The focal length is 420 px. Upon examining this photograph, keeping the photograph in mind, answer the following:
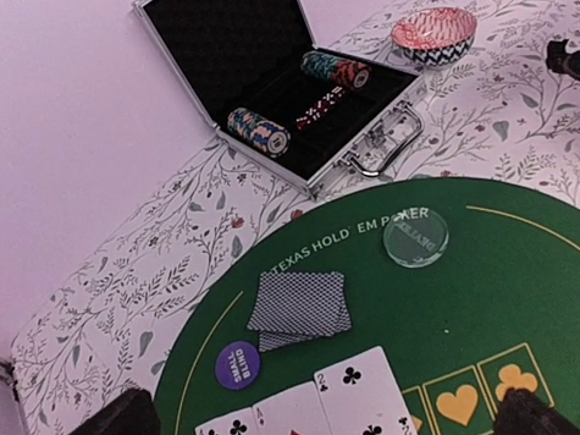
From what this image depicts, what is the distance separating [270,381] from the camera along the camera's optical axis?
34.5cm

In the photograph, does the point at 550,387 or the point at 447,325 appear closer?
the point at 550,387

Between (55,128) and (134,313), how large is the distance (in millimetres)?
247

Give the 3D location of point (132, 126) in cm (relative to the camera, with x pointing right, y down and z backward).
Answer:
(-21.3, -12.0, -52.4)

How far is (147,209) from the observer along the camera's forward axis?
0.57 metres

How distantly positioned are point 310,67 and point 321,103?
0.08 meters

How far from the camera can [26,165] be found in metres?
0.46

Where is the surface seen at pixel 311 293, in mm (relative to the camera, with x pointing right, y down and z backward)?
(20, 70, -378)

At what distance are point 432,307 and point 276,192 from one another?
0.765 feet

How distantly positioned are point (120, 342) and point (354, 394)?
0.28 meters

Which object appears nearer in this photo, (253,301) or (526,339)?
(526,339)

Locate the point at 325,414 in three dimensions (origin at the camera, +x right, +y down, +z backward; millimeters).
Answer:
(26, 158, -308)

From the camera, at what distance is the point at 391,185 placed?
1.391 feet

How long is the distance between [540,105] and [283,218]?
0.33 m

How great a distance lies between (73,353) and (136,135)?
298 mm

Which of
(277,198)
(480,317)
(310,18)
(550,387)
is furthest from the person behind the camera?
(310,18)

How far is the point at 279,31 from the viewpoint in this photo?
0.55m

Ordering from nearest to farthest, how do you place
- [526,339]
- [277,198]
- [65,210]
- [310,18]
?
[526,339], [277,198], [65,210], [310,18]

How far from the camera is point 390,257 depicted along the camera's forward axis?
373 millimetres

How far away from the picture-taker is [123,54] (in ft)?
1.54

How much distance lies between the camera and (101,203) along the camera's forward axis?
54.6 cm

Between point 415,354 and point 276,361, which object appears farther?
point 276,361

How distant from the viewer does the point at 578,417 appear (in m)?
0.22
